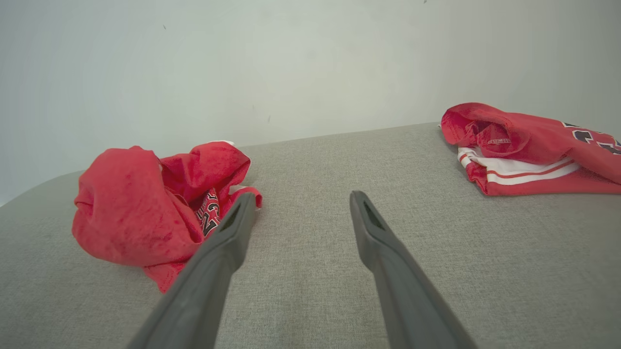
Operator: What depth would a depth sensor at the camera report for point x=180, y=50?
Robot: Its depth is about 558 millimetres.
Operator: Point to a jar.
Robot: I don't see a jar.
Operator: How far away does the garment at x=145, y=209 sit from the point where this was shot?
Robot: Its depth is about 185 millimetres.
